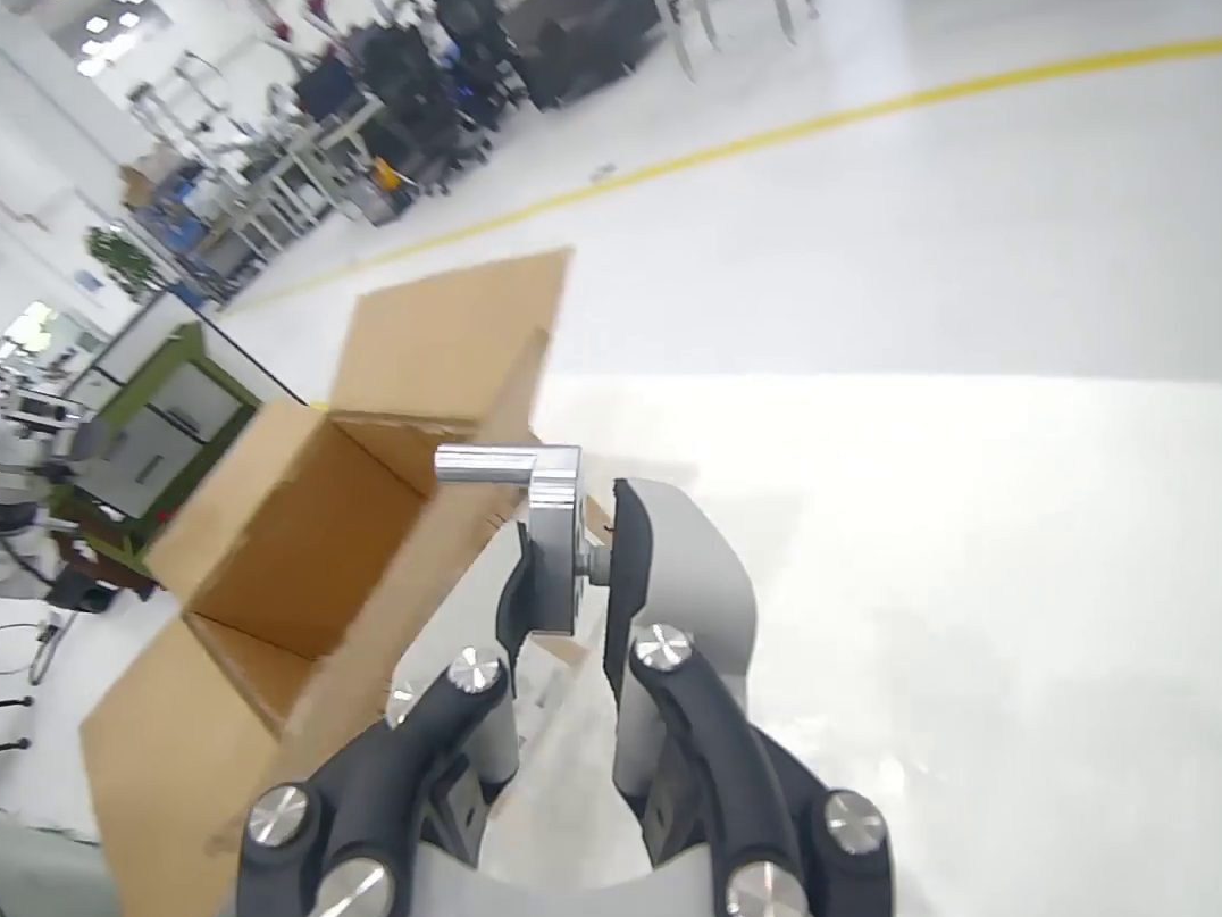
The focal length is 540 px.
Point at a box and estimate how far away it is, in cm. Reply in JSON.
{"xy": [320, 543], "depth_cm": 54.7}
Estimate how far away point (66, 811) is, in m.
1.748
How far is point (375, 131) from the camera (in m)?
3.776
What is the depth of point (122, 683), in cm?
44.1
